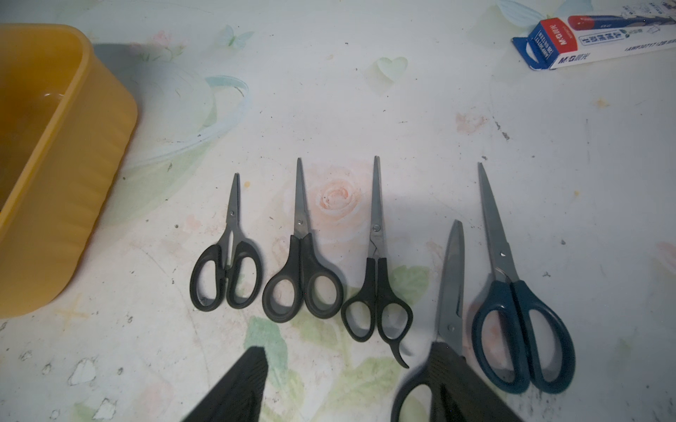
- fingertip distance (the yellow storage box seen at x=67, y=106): 0.258 m
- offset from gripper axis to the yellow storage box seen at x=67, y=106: left 0.208 m, up 0.078 m
